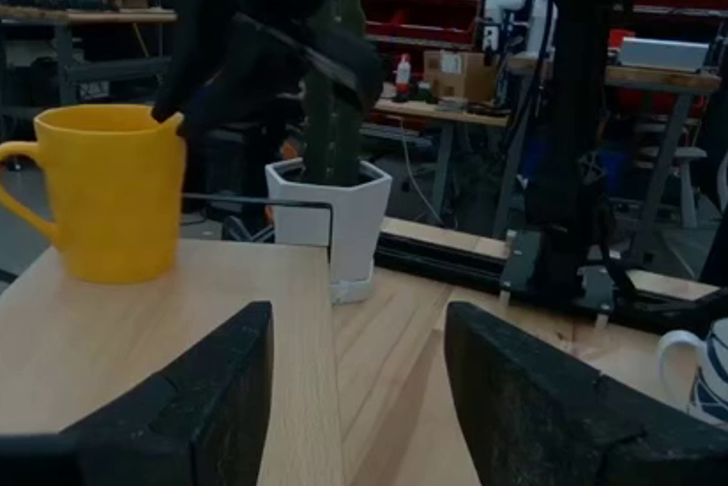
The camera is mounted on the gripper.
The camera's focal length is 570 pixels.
Suppose the handle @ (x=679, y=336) is centered in the frame; which way should the camera turn to center the orange-yellow mug instead, right or left?
A) left
B) right
-> A) left
Which way could the handle slide in the image and risk hitting the orange-yellow mug, left or right?
A) left
B) right
-> A) left
Which is nearer to bumping into the bottom border of the picture: the orange-yellow mug or the handle?
A) the orange-yellow mug
B) the handle
-> B) the handle
